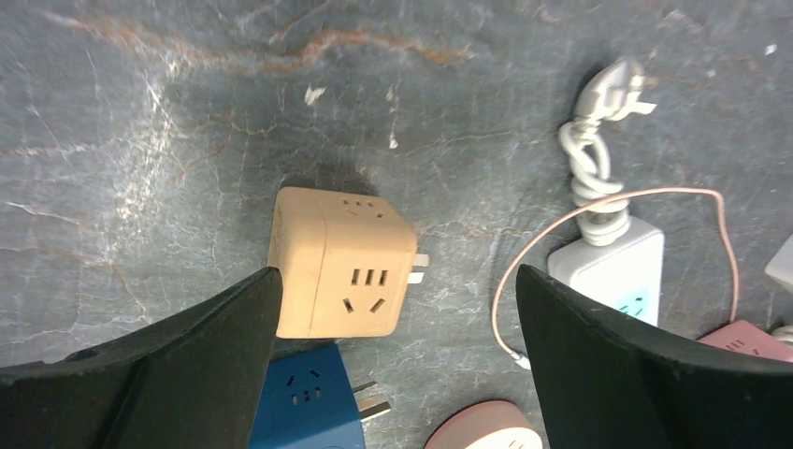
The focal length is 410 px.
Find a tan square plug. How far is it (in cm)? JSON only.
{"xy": [342, 240], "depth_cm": 16.5}
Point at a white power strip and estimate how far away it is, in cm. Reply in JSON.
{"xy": [612, 273], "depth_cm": 27.4}
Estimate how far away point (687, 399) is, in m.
0.060
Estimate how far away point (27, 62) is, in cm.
15.2
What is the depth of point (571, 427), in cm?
10.2
